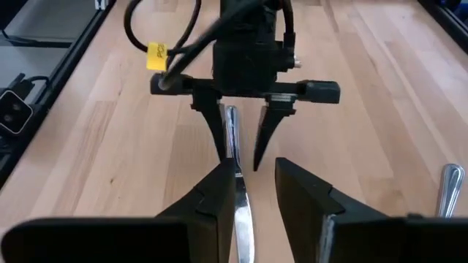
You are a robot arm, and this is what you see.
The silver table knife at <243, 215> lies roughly 6.6in from the fingertips.
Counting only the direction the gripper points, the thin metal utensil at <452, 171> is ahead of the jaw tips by 6.6in.
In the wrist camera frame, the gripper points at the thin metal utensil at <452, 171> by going down.
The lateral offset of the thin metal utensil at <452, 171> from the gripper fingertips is 10.5in right.
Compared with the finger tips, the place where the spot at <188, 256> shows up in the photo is lower.
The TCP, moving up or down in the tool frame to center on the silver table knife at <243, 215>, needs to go 4.8in down.
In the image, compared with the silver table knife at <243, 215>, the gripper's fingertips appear higher.
